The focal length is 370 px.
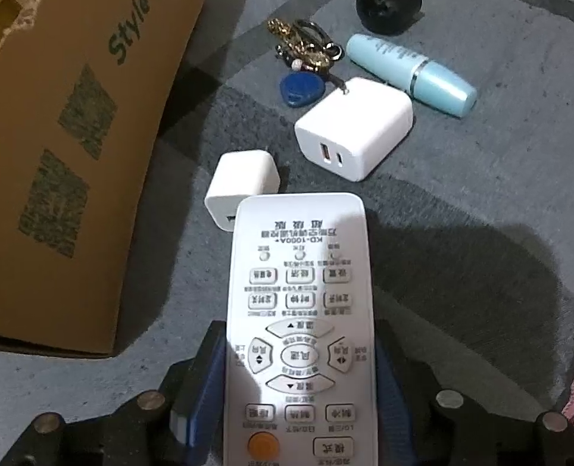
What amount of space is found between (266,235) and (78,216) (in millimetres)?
79

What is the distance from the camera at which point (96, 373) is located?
152mm

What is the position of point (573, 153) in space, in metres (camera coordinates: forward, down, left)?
(0.164, -0.047, -0.168)

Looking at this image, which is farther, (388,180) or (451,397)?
(388,180)

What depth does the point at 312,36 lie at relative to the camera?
23.3cm

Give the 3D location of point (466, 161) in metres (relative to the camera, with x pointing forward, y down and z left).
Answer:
(0.169, -0.037, -0.091)

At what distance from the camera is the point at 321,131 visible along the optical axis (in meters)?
0.171

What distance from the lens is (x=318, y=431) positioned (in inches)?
3.81

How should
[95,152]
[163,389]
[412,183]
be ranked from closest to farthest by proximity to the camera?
[163,389], [95,152], [412,183]

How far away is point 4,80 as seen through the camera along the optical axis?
85 millimetres

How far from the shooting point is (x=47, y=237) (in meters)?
0.114

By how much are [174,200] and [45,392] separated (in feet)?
0.421

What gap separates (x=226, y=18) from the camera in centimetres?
25.1

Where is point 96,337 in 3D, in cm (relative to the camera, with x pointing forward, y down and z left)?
(14.1, 4.5, 8.4)

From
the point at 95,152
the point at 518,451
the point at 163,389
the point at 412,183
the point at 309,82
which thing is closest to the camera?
the point at 518,451

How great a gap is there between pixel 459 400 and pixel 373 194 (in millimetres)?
112

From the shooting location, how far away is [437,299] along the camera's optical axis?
0.144 meters

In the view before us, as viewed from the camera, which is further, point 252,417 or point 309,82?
point 309,82

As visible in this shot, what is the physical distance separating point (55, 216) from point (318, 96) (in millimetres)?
160

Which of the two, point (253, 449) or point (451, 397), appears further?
point (253, 449)

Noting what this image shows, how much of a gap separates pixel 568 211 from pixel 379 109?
116mm

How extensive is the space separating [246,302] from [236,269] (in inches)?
0.48

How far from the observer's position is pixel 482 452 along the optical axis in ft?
0.189
